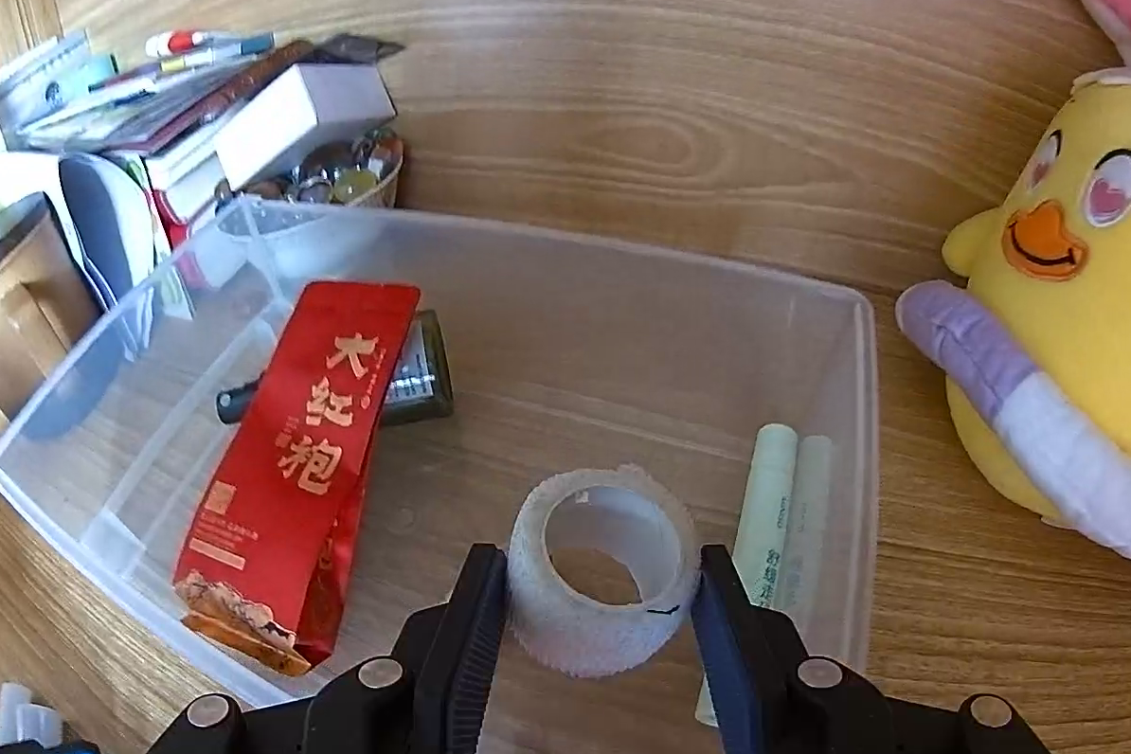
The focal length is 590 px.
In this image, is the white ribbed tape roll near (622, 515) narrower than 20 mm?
no
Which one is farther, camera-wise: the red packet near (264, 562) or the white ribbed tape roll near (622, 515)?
Depth comparison of the red packet near (264, 562) and the white ribbed tape roll near (622, 515): the farther is the red packet.
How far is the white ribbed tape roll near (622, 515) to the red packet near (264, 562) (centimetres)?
The distance separating the white ribbed tape roll near (622, 515) and the red packet near (264, 562) is roughly 10.8 cm.
